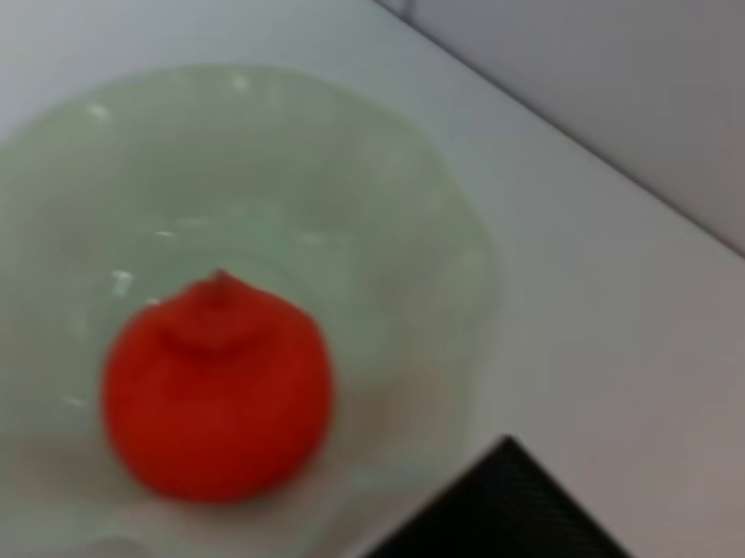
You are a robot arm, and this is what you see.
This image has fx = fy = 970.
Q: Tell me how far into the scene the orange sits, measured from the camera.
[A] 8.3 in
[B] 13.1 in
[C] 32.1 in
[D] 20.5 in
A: [B]
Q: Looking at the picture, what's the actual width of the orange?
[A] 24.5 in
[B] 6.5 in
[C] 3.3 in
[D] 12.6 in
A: [C]
